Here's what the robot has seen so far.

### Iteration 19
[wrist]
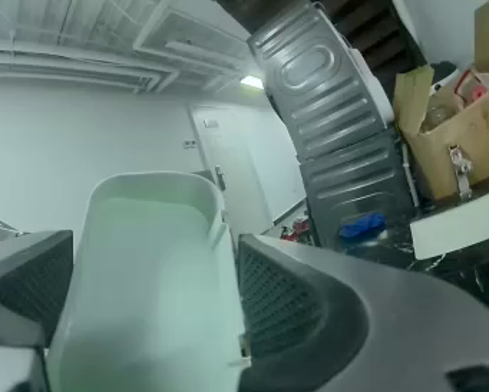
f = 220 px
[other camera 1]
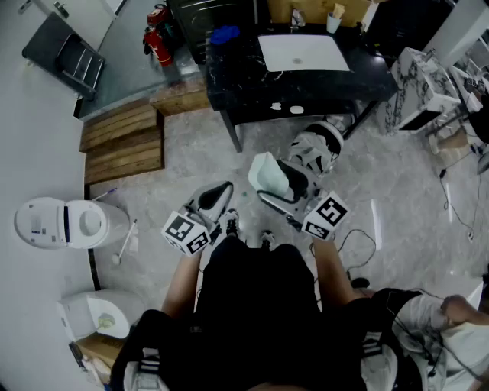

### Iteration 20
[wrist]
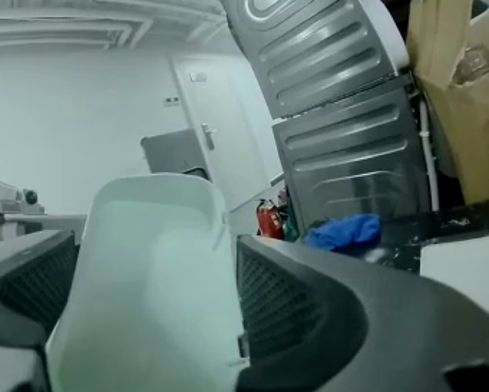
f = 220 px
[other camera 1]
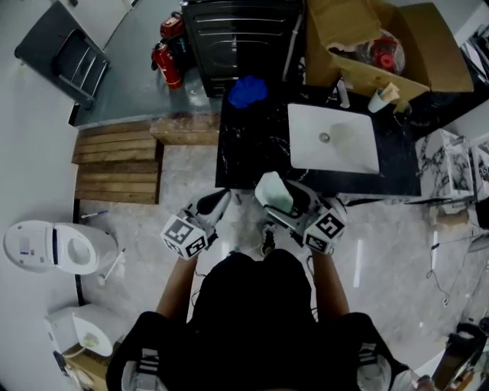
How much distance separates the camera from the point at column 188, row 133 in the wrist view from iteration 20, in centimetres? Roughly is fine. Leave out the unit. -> 214
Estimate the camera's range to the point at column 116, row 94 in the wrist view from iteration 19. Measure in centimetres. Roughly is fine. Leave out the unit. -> 189
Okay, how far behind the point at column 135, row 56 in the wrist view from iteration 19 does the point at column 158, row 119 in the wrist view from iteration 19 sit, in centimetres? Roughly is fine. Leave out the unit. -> 56
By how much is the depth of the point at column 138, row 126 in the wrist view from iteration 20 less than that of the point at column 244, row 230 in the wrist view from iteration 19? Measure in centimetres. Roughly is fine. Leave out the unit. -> 131
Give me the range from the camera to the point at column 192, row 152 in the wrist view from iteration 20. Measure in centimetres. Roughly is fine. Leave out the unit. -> 215
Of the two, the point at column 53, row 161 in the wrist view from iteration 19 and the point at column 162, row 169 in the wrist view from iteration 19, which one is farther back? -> point at column 162, row 169 in the wrist view from iteration 19
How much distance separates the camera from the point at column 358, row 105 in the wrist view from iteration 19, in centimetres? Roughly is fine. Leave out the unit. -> 105
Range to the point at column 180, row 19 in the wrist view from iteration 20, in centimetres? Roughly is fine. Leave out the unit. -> 190
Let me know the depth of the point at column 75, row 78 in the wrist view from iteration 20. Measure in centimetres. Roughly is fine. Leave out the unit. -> 134
